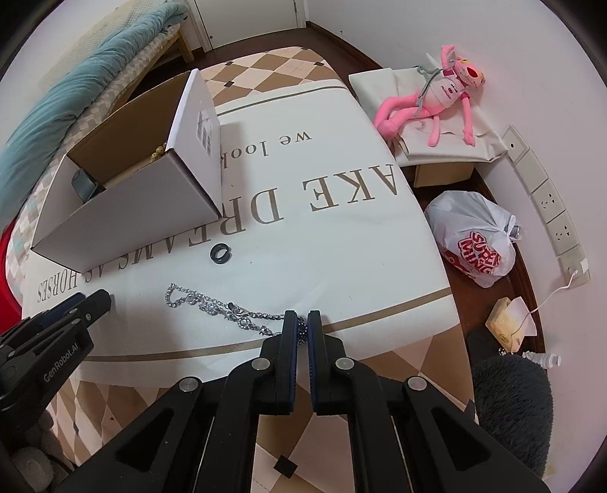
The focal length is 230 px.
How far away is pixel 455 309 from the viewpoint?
12.3cm

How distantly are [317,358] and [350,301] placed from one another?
60 mm

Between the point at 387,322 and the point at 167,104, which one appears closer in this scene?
the point at 387,322

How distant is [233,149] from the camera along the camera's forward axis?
183 mm

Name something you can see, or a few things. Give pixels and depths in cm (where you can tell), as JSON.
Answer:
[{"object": "printed cloth", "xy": [341, 227], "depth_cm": 14.7}, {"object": "silver chain bracelet", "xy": [213, 305]}]

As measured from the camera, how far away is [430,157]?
0.46 metres

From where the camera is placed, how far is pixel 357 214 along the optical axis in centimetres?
15.0

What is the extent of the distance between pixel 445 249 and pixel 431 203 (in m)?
0.14

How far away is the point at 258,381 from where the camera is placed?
0.218 ft

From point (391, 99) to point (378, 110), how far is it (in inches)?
2.85

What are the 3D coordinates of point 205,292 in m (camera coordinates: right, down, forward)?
(-0.062, 0.022, 0.141)

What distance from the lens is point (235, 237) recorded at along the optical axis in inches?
6.01

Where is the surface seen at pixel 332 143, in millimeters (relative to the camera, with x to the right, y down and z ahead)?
(25, -93, 174)

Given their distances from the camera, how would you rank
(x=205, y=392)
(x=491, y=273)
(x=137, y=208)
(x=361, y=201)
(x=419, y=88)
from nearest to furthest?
1. (x=205, y=392)
2. (x=137, y=208)
3. (x=361, y=201)
4. (x=491, y=273)
5. (x=419, y=88)

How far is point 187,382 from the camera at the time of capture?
0.06 m

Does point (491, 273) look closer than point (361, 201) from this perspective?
No

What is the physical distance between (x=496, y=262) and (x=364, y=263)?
464 mm

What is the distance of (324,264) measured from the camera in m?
0.14
